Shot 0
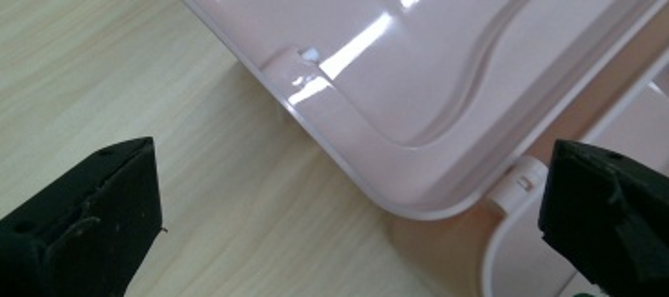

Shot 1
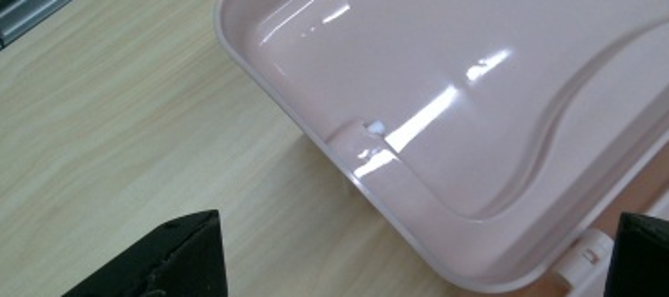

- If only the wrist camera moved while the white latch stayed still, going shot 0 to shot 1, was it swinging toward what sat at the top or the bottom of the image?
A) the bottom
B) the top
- B)
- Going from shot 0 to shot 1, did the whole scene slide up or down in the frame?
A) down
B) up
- A)
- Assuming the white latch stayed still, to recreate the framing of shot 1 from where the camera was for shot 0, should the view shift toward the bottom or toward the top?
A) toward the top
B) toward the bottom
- A)
